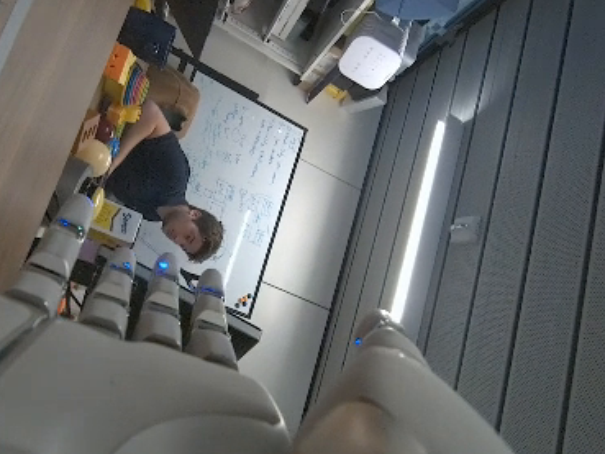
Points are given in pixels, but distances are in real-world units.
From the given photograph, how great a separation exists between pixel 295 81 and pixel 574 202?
167.9cm

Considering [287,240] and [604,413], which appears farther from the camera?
[287,240]

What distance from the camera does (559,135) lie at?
5.597 feet

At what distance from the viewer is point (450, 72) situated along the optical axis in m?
2.441

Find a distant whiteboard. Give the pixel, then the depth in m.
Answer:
(250, 200), 2.097 m

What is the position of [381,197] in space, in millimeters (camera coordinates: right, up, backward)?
(476, 166, -2509)

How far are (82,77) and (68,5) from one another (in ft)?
0.394

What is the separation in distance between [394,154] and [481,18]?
0.795 meters

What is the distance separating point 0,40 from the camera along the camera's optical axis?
219mm

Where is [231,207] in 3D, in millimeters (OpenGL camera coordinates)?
(-414, 102, -2041)

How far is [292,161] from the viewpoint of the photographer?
7.382 ft

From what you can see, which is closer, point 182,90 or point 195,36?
point 195,36

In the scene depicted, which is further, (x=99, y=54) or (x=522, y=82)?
(x=522, y=82)

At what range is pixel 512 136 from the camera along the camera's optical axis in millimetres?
1884

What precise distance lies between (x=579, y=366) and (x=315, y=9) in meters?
2.038

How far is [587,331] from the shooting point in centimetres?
132.6

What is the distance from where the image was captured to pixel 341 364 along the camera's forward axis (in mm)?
2209

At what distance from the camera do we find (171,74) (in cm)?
134.0
